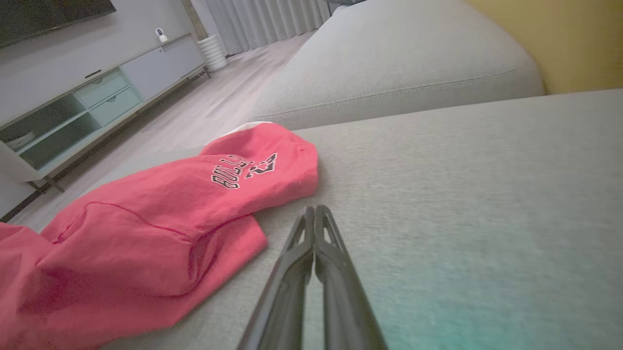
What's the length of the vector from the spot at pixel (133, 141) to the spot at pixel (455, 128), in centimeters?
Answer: 232.2 cm.
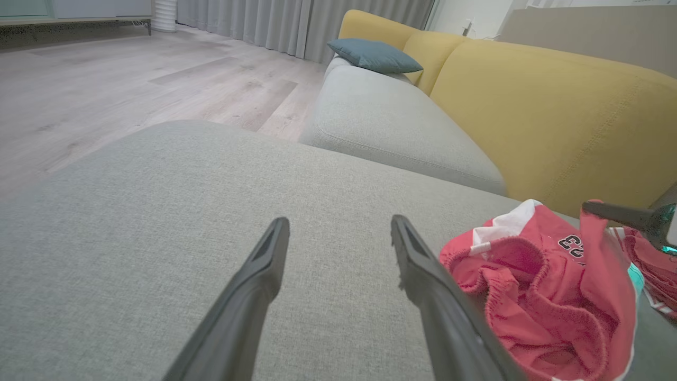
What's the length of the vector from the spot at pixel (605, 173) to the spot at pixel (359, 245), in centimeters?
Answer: 66.5 cm.
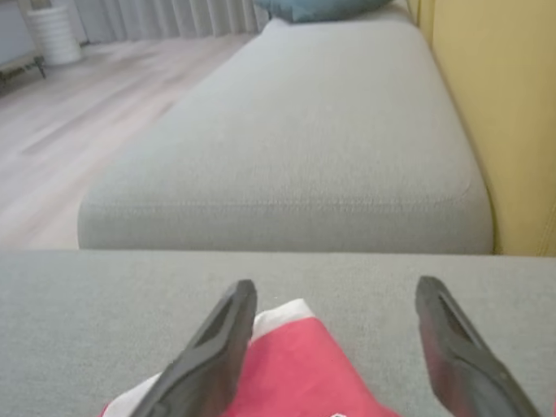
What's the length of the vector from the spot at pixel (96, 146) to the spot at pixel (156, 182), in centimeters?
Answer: 129.4 cm.
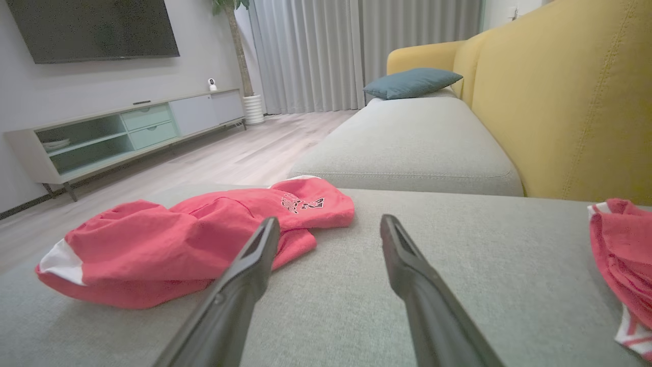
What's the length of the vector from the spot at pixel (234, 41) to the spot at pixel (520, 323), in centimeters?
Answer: 389.9 cm.
